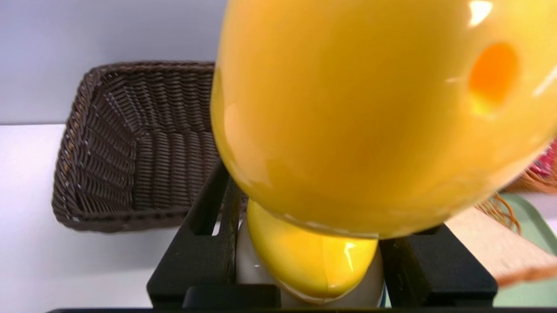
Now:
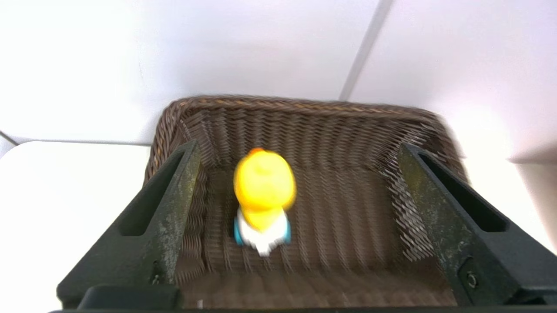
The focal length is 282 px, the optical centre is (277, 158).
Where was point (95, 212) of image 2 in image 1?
[26, 183]
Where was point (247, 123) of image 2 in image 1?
[165, 86]
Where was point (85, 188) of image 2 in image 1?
[14, 163]
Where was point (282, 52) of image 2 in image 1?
[182, 15]
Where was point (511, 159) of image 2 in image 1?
hidden
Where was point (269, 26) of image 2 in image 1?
out of view
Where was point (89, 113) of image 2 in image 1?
[14, 90]
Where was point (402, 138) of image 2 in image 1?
hidden
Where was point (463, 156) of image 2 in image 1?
hidden
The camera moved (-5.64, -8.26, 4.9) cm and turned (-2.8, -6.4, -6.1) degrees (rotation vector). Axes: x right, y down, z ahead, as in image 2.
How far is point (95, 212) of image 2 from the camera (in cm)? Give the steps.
In image 1: (26, 183)
Lens distortion: small
With the camera's turn undone = (26, 183) rotated by (2.8, 6.4, 6.1) degrees = (77, 145)
Shift in y = 145 − 212 = -67 px
Pixels from centre = 145 − 158 = -13 px
Depth = (focal length × move down − pixels from centre × move ahead) ÷ shift = (282 × (-8.26) − (-13) × 4.9) ÷ (-67) = (-2329.32 − (-63.7)) ÷ (-67) = -2265.62 ÷ (-67) = 33.8 cm
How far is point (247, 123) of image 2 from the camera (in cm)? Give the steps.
In image 1: (165, 86)
Lens distortion: small
With the camera's turn undone = (165, 86) rotated by (2.8, 6.4, 6.1) degrees = (207, 64)
Shift in y = 64 − 123 = -59 px
Pixels from centre = 64 − 158 = -94 px
Depth = (focal length × move down − pixels from centre × move ahead) ÷ shift = (282 × (-8.26) − (-94) × 4.9) ÷ (-59) = (-2329.32 − (-460.6)) ÷ (-59) = -1868.72 ÷ (-59) = 31.7 cm
